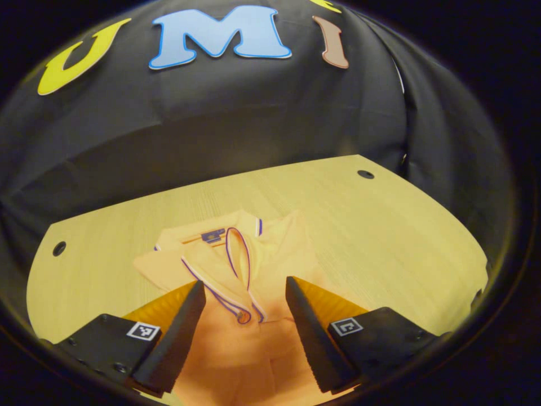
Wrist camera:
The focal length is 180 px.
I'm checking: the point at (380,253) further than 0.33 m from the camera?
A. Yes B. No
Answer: B.
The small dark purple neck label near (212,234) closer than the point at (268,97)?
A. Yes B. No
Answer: A.
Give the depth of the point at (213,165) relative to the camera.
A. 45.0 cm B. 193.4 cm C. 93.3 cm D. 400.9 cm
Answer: A.
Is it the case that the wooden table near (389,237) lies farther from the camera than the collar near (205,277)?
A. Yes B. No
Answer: A.
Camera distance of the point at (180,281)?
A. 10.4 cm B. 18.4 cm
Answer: B.
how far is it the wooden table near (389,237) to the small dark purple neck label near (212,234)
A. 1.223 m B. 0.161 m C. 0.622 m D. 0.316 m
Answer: D.
